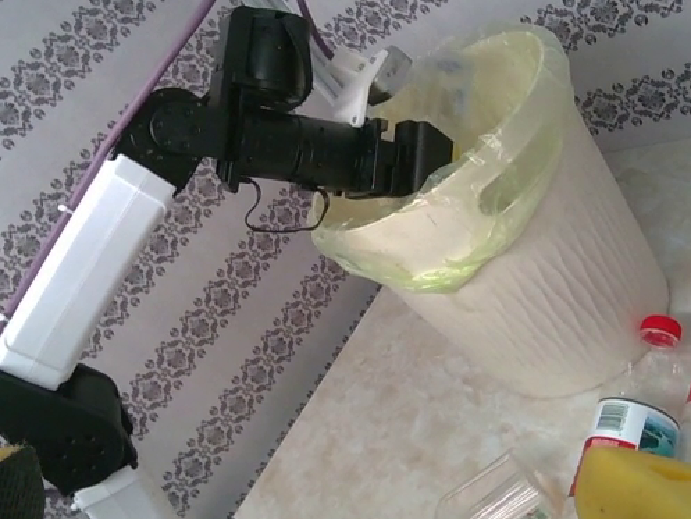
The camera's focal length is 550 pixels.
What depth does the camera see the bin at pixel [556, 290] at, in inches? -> 19.3 inches from the camera.
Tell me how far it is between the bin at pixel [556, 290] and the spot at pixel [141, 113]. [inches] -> Best guess: 14.6 inches.
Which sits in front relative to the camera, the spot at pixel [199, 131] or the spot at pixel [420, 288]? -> The spot at pixel [199, 131], by the look of it.
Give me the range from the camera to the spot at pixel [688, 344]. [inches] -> Estimated at 21.1 inches.
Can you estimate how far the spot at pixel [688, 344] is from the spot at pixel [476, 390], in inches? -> About 9.0 inches, straight-line.
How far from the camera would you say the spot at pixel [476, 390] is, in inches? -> It's roughly 26.3 inches from the lens.
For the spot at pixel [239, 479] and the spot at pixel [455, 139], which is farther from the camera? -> the spot at pixel [239, 479]
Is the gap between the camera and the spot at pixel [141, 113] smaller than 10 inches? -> No
